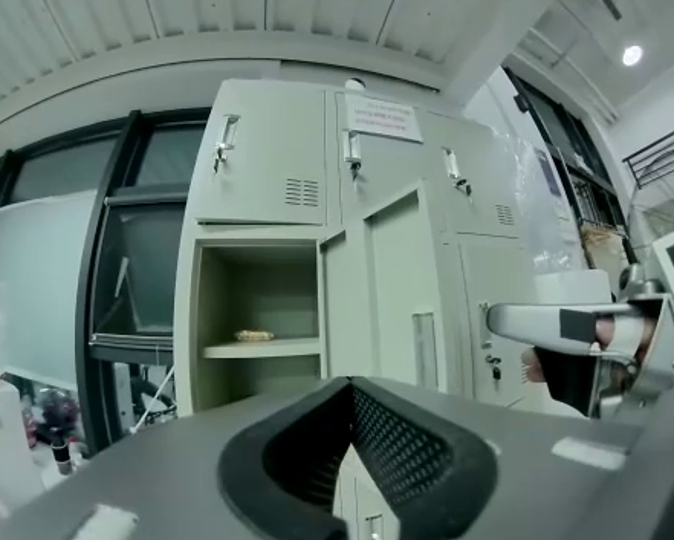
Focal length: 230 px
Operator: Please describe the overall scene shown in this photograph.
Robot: The photograph shows a wide-angle view of a pale metal locker cabinet in an indoor space, with dark-framed windows to the left and a white ceiling above. One compartment is open, revealing a shelf with a small yellowish-brown item on it, while keys hang from several locks. Dark gripper fingers occupy the foreground, and part of a hand with another device is visible at the right.
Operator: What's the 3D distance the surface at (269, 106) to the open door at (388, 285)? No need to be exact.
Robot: about 53 cm
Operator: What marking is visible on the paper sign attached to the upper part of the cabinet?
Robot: The white sign bears lines of reddish-pink text.
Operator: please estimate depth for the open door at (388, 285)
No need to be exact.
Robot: about 30 cm
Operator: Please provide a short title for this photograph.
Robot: Gripper Facing a Metal Locker Cabinet
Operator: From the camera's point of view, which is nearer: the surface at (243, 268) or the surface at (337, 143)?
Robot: the surface at (337, 143)
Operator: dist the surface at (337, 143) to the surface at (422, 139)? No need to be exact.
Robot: about 25 cm
